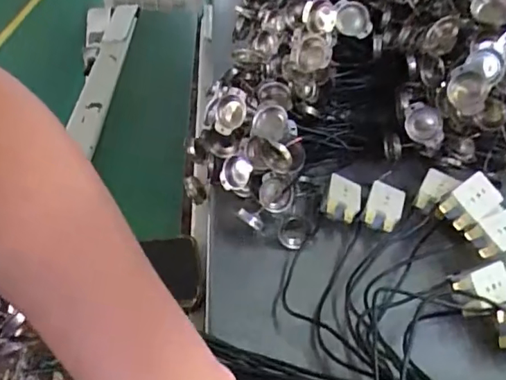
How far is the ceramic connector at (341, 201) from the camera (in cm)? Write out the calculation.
Edge pixels: (343, 177), (343, 221)
Actual size: about 3.6 cm
Size in the image = 221 - 177 = 44 px
Focal length: about 530 px
Distance = focal length * actual size / size in the image = 530 * 3.6 / 44 = 43.4 cm
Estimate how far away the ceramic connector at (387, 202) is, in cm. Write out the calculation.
Edge pixels: (390, 185), (376, 229)
Actual size: about 3.7 cm
Size in the image = sqrt((390 - 376)^2 + (229 - 185)^2) = 46 px
Distance = focal length * actual size / size in the image = 530 * 3.7 / 46 = 42.6 cm
